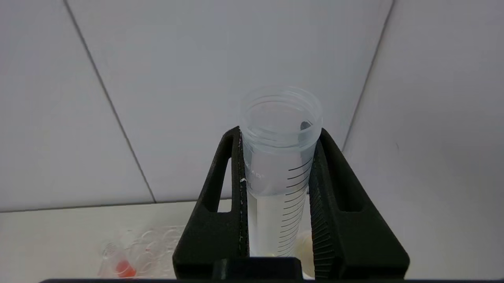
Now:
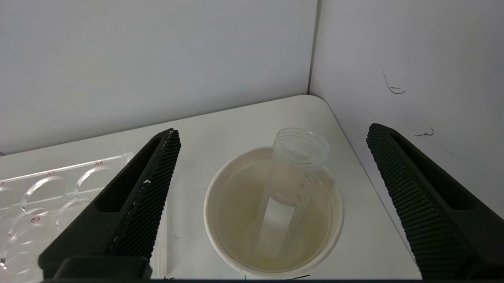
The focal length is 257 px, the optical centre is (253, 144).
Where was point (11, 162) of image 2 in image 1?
[166, 209]
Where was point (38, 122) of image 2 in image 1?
[185, 190]
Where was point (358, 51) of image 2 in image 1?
hidden
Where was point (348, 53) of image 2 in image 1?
hidden
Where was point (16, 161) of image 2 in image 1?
[168, 209]
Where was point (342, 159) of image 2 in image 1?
hidden
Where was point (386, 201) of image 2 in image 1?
hidden
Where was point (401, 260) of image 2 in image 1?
out of view
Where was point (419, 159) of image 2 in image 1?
on the gripper
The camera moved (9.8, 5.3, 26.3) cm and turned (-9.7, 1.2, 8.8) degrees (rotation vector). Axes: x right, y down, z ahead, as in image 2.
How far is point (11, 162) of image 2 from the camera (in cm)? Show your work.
Same point in image 1: (166, 209)
Lens distortion: small
With the camera's turn undone = (166, 209) rotated by (9.7, -1.2, -8.8) degrees = (170, 177)
Disparity in x = 170 - 11 = 159 px
Pixels from centre = 170 - 253 = -83 px
Depth = (focal length * move right - pixels from centre * move ahead) / disparity = (257 * 9.8 - (-83) * 26.3) / 159 = (2518.6 - (-2182.9)) / 159 = 4701.5 / 159 = 29.6 cm
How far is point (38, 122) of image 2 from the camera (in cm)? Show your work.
Same point in image 1: (185, 190)
Lens distortion: small
With the camera's turn undone = (185, 190) rotated by (9.7, -1.2, -8.8) degrees = (185, 156)
Disparity in x = 185 - 38 = 147 px
Pixels from centre = 185 - 253 = -68 px
Depth = (focal length * move right - pixels from centre * move ahead) / disparity = (257 * 9.8 - (-68) * 26.3) / 147 = (2518.6 - (-1788.4)) / 147 = 4307 / 147 = 29.3 cm
